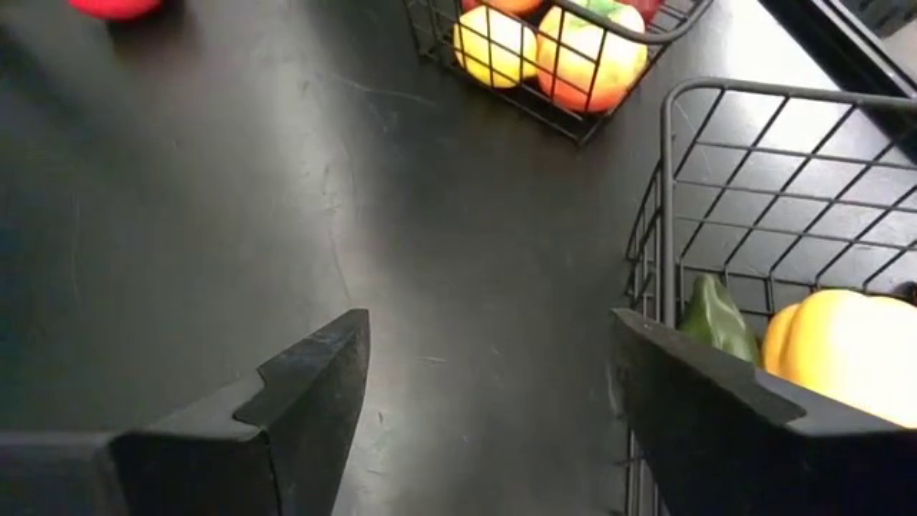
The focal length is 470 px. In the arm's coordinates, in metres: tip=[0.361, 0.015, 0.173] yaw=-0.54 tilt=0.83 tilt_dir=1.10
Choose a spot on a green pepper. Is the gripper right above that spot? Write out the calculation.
Green pepper: at (714, 324)
Going straight down, the gripper lands at: (496, 429)
Gap right in the picture ≈ 0.119 m
Gap up in the picture ≈ 0.048 m
Picture right, in the arm's axes = (cos(yaw), sin(yaw)) = (cos(-0.54), sin(-0.54)) = (0.858, -0.514)
Picture up, in the arm's axes = (-sin(yaw), cos(yaw)) = (0.514, 0.858)
Move = gap right × picture right + gap up × picture up = 0.119 × (0.858, -0.514) + 0.048 × (0.514, 0.858) = (0.127, -0.020) m
Target = tip + move = (0.361, 0.015) + (0.127, -0.020) = (0.488, -0.005) m
Distance to move = √(0.127² + (-0.020)²) = 0.129 m
Lined up (within 0.02 m)? 0.129 ≥ 0.02, so no
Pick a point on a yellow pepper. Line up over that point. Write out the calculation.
Yellow pepper: at (841, 337)
Going straight down, the gripper lands at: (496, 429)
Gap right in the picture ≈ 0.164 m
Gap up in the picture ≈ 0.033 m
Picture right, in the arm's axes = (cos(yaw), sin(yaw)) = (cos(-0.54), sin(-0.54)) = (0.858, -0.514)
Picture up, in the arm's axes = (-sin(yaw), cos(yaw)) = (0.514, 0.858)
Move = gap right × picture right + gap up × picture up = 0.164 × (0.858, -0.514) + 0.033 × (0.514, 0.858) = (0.158, -0.056) m
Target = tip + move = (0.361, 0.015) + (0.158, -0.056) = (0.519, -0.041) m
Distance to move = √(0.158² + (-0.056)²) = 0.168 m
Already lined up (within 0.02 m)? 0.168 ≥ 0.02, so no
